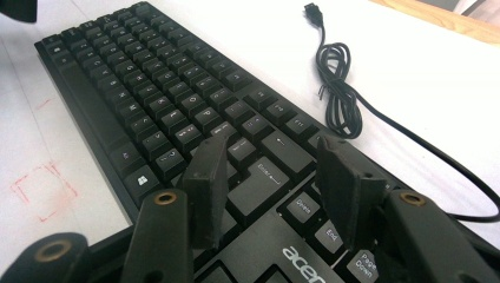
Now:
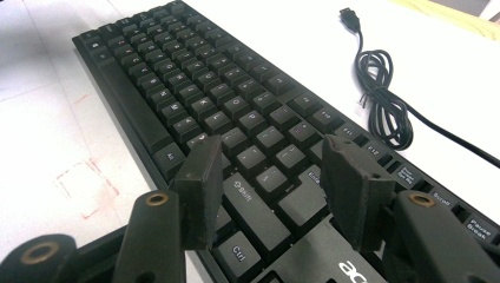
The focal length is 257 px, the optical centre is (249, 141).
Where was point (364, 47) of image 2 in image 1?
[327, 41]
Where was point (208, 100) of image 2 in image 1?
[165, 99]
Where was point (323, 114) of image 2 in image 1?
[276, 108]
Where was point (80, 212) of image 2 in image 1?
[37, 215]
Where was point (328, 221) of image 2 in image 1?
[275, 209]
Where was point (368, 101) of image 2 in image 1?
[326, 93]
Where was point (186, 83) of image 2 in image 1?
[146, 83]
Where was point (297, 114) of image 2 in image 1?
[252, 109]
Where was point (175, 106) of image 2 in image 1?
[133, 106]
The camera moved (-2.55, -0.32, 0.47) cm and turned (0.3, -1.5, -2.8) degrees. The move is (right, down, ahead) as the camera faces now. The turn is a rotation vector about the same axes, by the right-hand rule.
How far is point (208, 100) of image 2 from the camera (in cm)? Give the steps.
In image 1: (165, 99)
Lens distortion: small
Without the rotation = (165, 99) rotated by (-0.3, 1.5, 2.8) degrees = (175, 97)
Disparity in x = 175 − 208 = -33 px
Pixels from centre = 175 − 249 = -74 px
Depth = (focal length × move right − pixels from centre × move ahead) ÷ disparity = (257 × (-2.55) − (-74) × 0.47) ÷ (-33) = (-655.35 − (-34.78)) ÷ (-33) = -620.57 ÷ (-33) = 18.8 cm
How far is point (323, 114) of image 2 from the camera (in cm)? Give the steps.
In image 1: (276, 108)
Lens distortion: small
Without the rotation = (276, 108) rotated by (-0.3, 1.5, 2.8) degrees = (284, 111)
Disparity in x = 284 − 323 = -39 px
Pixels from centre = 284 − 249 = 35 px
Depth = (focal length × move right − pixels from centre × move ahead) ÷ disparity = (257 × (-2.55) − 35 × 0.47) ÷ (-39) = (-655.35 − 16.45) ÷ (-39) = -671.8 ÷ (-39) = 17.2 cm
